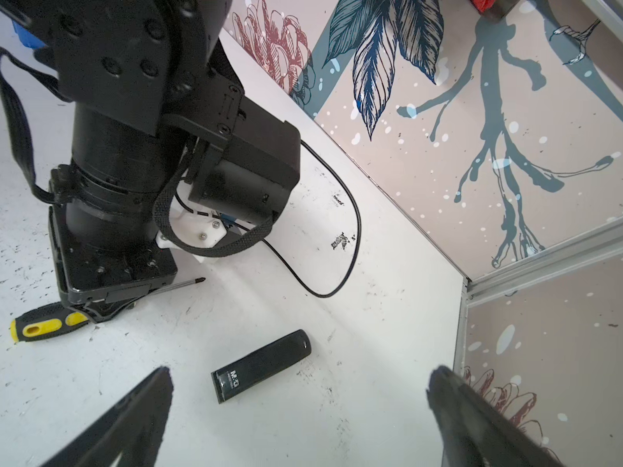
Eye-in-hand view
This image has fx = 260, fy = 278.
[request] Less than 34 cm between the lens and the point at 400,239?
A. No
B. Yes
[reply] A.
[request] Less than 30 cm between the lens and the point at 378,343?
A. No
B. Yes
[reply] A.
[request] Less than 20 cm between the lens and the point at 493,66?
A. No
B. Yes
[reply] A.
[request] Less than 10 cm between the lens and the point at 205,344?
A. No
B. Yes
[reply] A.
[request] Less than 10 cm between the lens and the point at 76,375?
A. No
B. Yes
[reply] A.
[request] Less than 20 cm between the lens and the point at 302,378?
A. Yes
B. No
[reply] B.
